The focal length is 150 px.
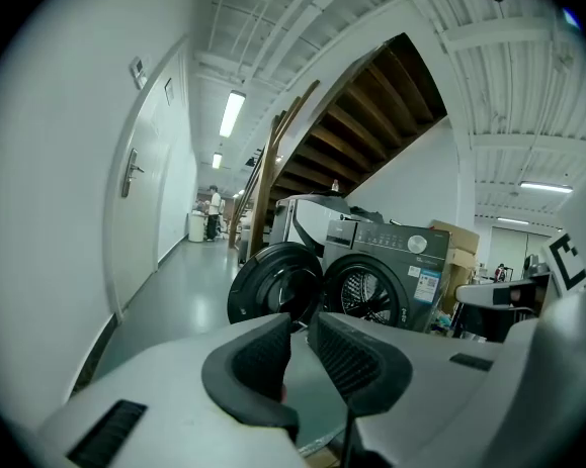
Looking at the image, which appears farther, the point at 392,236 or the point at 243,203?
the point at 243,203

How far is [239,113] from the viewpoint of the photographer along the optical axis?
7.746 feet

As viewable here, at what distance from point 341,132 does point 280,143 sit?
1179mm

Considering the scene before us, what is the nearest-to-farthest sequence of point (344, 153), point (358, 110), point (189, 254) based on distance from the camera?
point (358, 110) → point (344, 153) → point (189, 254)

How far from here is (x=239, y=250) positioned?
8.353 feet

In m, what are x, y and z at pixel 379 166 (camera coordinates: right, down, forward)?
(1.309, -1.063, 2.050)

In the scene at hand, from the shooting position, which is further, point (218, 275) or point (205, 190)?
point (205, 190)

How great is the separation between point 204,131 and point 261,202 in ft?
8.870

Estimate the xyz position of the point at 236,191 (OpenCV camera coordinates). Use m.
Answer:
(-1.849, -1.385, 4.795)

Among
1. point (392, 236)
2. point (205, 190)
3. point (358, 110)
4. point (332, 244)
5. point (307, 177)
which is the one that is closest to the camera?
point (392, 236)

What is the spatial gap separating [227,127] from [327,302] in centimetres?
305.0

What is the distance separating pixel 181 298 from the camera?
1262 millimetres

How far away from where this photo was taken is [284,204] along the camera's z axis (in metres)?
1.454

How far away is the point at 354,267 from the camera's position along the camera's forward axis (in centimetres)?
68.4

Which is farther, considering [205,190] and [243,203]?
[205,190]

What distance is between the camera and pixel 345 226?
75.1 cm

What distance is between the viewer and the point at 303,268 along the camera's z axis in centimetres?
67.5

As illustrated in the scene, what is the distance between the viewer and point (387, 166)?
197.0cm

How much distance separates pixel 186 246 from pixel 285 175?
2985 mm

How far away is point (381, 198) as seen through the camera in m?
2.040

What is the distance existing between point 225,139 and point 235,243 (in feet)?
8.809

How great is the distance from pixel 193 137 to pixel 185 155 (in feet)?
1.844

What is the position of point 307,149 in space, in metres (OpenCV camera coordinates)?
(0.163, -1.051, 1.751)
